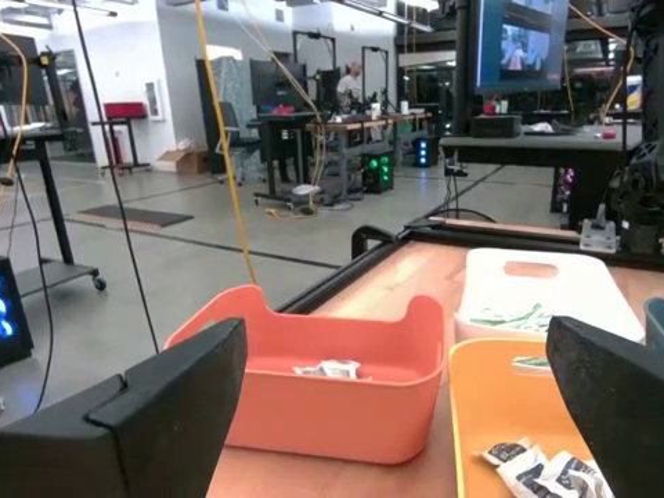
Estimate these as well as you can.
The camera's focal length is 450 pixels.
In the photo, the orange tray located at [345, 419] is found to the left of the gripper.
The remaining forward travel before the fingers are even with the orange tray located at [345, 419] is 145 mm.
Aligning the fingers with the orange tray located at [345, 419], as seen in the wrist camera, takes a vertical move of 150 mm down.
